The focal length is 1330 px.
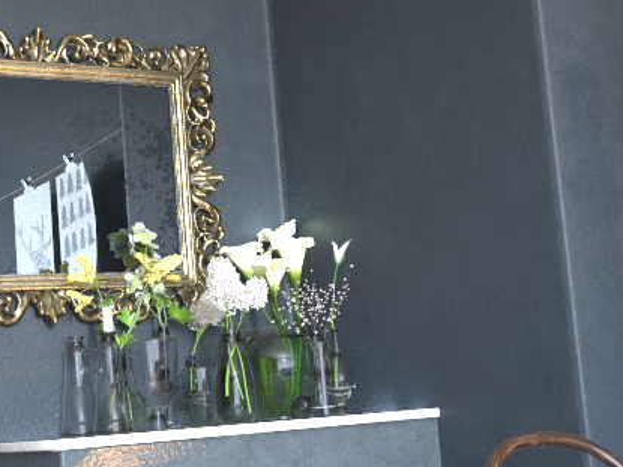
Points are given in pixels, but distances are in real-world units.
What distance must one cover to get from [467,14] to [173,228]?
1.00 metres

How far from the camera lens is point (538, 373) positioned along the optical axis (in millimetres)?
2969

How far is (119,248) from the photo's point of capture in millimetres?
3508

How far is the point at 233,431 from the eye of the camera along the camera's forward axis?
294 cm

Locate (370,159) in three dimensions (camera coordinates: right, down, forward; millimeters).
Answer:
(152, -193, 3493)

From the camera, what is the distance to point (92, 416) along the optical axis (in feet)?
10.9

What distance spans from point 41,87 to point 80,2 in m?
0.29

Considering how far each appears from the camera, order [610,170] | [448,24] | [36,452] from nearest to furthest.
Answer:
1. [36,452]
2. [610,170]
3. [448,24]

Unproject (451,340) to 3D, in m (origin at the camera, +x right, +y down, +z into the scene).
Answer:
(0.33, 0.26, 3.22)

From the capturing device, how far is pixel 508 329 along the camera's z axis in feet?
10.0

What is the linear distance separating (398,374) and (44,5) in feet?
4.43

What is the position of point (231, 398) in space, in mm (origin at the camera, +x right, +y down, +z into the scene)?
(-197, 407, 3281)

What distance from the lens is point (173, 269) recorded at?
141 inches

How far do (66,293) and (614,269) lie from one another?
1.33 meters

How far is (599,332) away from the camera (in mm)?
2916

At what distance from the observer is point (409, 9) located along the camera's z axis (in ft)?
11.0

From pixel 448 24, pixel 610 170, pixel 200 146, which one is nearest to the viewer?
pixel 610 170

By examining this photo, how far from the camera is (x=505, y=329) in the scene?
306 cm

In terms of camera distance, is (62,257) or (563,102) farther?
(62,257)

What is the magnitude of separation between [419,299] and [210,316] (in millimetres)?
565

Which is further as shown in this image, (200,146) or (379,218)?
(200,146)

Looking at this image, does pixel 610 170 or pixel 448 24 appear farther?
pixel 448 24

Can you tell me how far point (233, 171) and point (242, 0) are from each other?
516 mm
